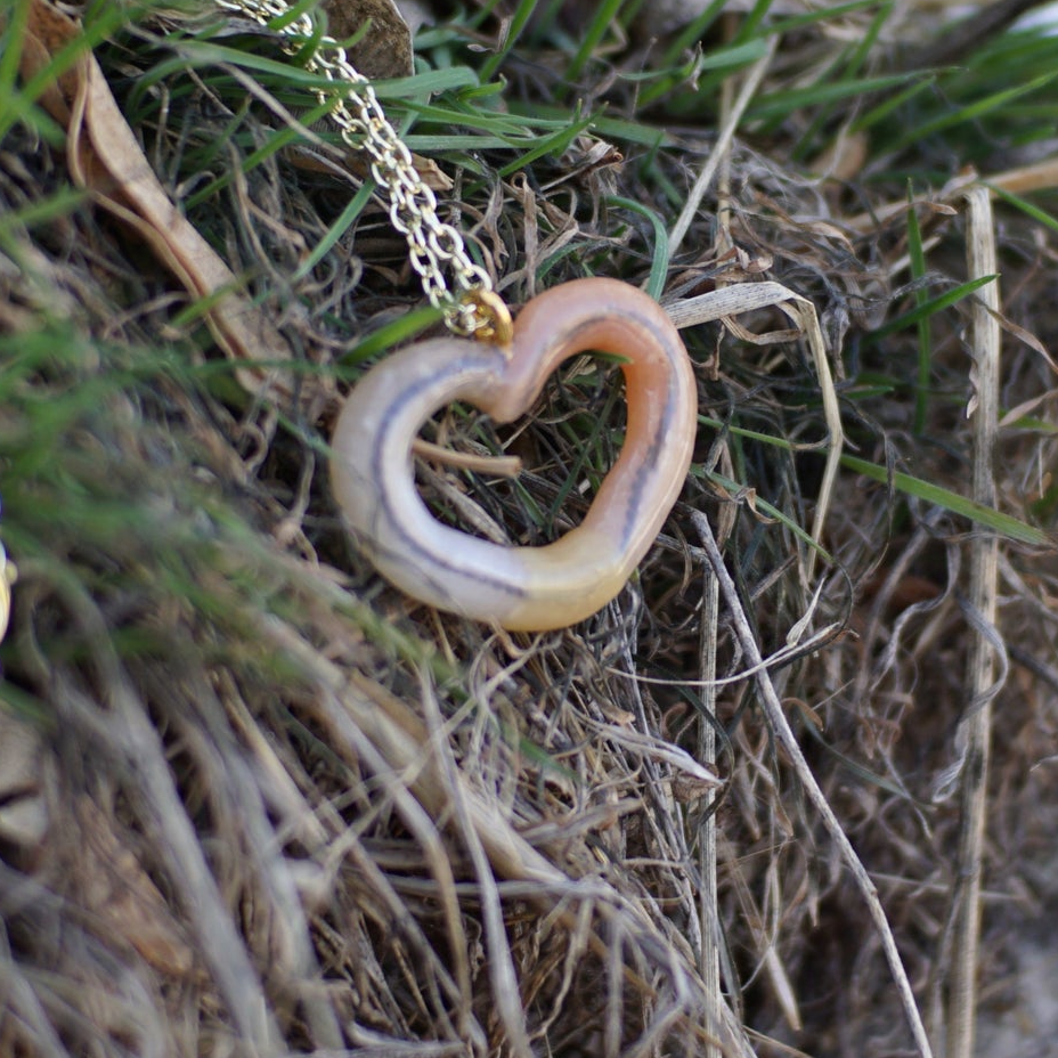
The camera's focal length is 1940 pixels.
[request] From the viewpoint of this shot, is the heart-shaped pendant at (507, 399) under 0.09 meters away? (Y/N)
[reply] N
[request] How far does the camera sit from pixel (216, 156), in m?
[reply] 0.182 meters
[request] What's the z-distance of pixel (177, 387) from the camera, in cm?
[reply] 17.0 centimeters
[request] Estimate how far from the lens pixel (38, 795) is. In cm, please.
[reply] 15.9 centimeters
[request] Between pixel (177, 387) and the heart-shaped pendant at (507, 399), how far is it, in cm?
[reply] 3.1 centimeters
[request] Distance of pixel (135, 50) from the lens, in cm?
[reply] 18.6 centimeters
